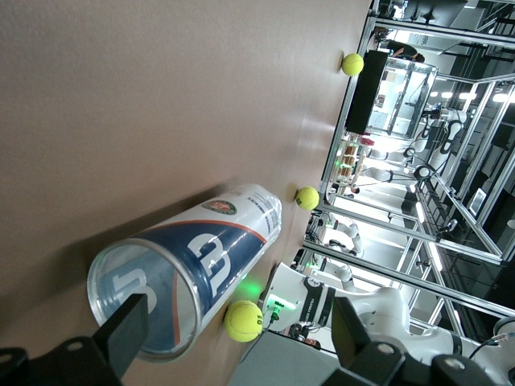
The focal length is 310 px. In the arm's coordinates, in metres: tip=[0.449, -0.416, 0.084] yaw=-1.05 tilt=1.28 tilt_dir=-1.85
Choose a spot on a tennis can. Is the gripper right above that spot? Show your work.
Tennis can: at (189, 273)
Going straight down, the gripper lands at: (107, 259)
Gap right in the image ≈ 0.011 m
Gap up in the image ≈ -0.001 m
Image right, in the arm's axes = (cos(yaw), sin(yaw)) = (cos(-1.05), sin(-1.05)) = (0.498, -0.867)
Image up, in the arm's axes = (-sin(yaw), cos(yaw)) = (0.867, 0.498)
Move = gap right * image right + gap up * image up = 0.011 * (0.498, -0.867) + (-0.001) * (0.867, 0.498) = (0.005, -0.010) m
New position = tip + move = (0.449, -0.416) + (0.005, -0.010) = (0.454, -0.426) m
Distance to move = sqrt(0.005^2 + (-0.010)^2) = 0.011 m
Lined up (within 0.02 m)? 0.011 < 0.02, so yes
